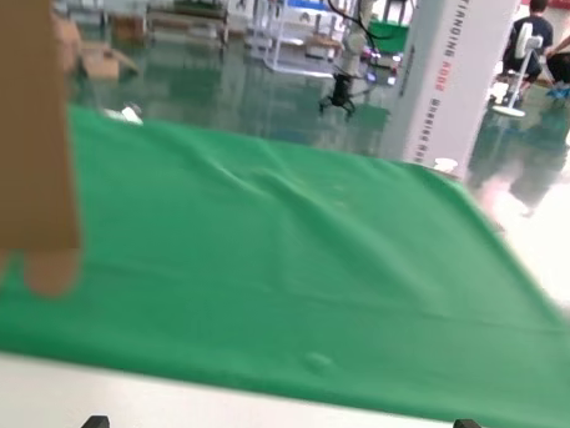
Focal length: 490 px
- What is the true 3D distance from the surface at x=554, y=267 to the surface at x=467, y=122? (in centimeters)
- Around 76.1 centimeters, point to point.
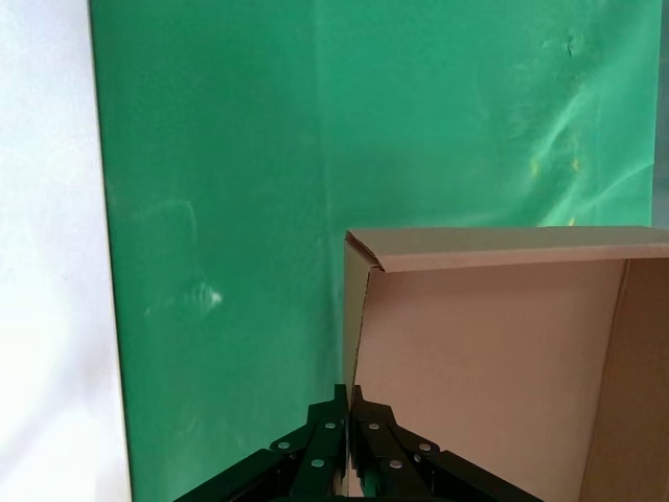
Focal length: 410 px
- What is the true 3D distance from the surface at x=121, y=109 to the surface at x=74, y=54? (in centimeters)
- Around 2.9 centimeters, point to point.
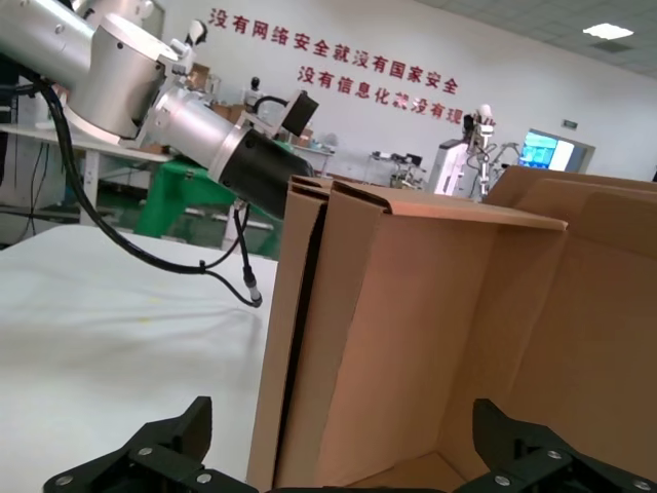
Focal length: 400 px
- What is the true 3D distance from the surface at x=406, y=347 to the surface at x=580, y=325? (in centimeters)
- Around 11.6 centimeters, point to point.
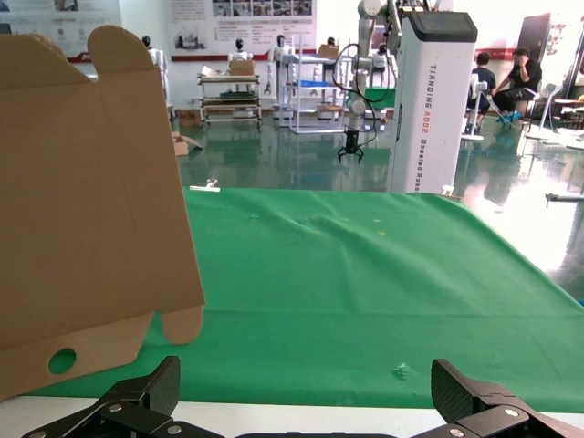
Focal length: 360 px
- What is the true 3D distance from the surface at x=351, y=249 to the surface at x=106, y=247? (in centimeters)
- Around 32.4 centimeters, point to point.
